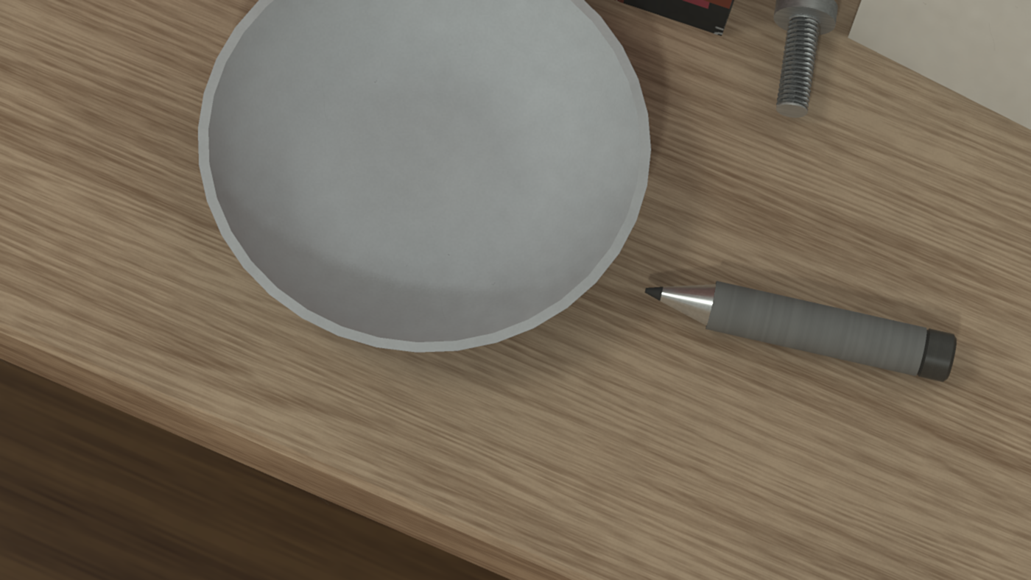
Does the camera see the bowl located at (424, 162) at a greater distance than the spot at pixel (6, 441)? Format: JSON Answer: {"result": false}
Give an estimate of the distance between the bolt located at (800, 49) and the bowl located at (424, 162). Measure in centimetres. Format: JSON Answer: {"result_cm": 11.9}
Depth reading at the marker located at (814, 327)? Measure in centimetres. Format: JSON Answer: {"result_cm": 90.2}
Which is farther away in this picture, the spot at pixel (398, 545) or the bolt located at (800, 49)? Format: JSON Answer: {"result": "spot at pixel (398, 545)"}
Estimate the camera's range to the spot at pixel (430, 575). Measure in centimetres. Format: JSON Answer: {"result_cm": 156.9}
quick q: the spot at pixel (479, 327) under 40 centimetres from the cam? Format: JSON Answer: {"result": false}
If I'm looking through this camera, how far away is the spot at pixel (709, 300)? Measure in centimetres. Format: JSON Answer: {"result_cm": 90.4}
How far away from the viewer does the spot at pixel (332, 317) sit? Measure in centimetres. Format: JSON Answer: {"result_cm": 88.3}
